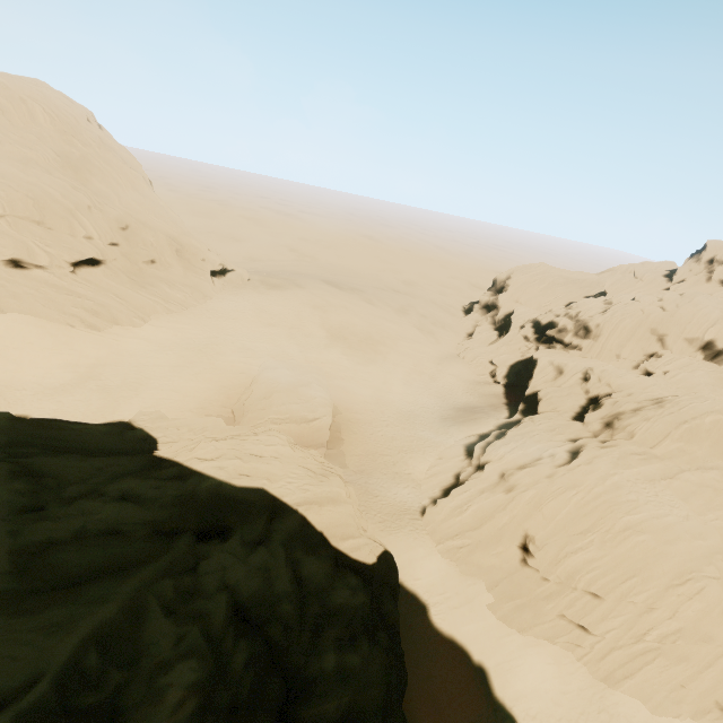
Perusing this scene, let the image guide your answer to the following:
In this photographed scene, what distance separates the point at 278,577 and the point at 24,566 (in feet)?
25.7

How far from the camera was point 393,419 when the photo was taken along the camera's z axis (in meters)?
39.7

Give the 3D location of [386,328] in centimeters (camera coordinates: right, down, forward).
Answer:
(396, -519, 5628)

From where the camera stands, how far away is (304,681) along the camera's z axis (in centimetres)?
1223

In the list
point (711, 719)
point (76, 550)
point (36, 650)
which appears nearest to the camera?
point (36, 650)

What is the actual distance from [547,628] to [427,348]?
3890 cm

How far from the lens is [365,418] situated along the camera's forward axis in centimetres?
3862

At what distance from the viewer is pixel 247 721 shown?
33.2ft

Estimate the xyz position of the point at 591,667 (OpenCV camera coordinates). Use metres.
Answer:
(14.82, 19.69, 23.30)

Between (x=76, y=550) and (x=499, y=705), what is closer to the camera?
(x=76, y=550)

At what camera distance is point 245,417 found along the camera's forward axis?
30375 millimetres

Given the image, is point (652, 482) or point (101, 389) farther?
point (101, 389)

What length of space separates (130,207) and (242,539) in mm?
42196

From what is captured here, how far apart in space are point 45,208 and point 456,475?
44769mm

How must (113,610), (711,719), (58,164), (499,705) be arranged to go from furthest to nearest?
(58,164)
(711,719)
(499,705)
(113,610)

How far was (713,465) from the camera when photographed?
26266 mm

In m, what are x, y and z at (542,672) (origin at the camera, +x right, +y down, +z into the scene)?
(11.35, 19.48, 22.62)

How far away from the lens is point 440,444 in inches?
1451

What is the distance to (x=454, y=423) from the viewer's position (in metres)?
40.1

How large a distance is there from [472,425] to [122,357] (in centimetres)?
3598

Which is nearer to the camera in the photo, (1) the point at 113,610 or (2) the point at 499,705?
(1) the point at 113,610

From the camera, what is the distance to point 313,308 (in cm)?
5103

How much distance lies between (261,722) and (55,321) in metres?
36.5
